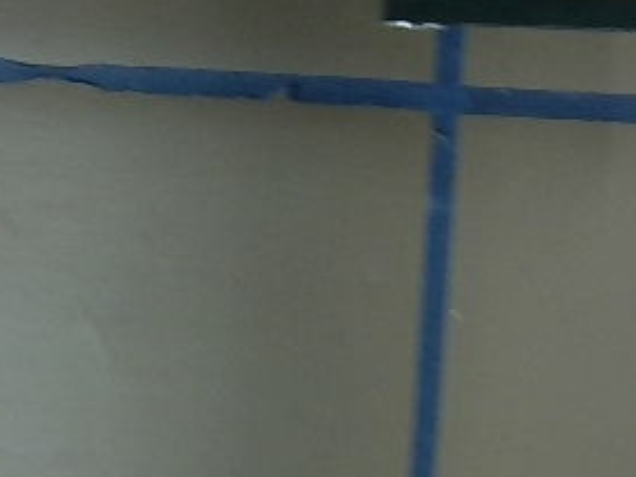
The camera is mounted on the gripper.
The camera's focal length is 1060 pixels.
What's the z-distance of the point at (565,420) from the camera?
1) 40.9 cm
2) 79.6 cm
1
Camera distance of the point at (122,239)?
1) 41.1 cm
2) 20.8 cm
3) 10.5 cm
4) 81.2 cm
1
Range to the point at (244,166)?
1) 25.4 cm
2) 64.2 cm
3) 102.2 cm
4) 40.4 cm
4
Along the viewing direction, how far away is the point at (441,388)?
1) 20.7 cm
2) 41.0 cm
2
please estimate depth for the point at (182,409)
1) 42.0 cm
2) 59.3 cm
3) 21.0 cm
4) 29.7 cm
1
